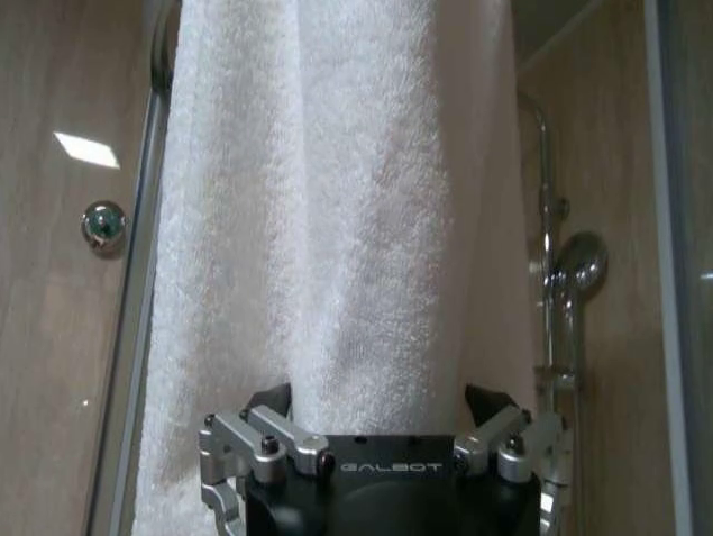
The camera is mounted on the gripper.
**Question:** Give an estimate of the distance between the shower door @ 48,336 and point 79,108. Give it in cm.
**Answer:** 37.6 centimeters

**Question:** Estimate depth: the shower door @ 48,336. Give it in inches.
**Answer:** 30.5 inches

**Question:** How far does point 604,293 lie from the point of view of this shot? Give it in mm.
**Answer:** 730 millimeters

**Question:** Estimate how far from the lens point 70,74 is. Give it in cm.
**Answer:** 81.7 centimeters

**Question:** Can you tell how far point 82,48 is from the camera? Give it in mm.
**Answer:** 823 millimeters

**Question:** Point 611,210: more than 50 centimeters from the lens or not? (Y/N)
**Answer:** Y

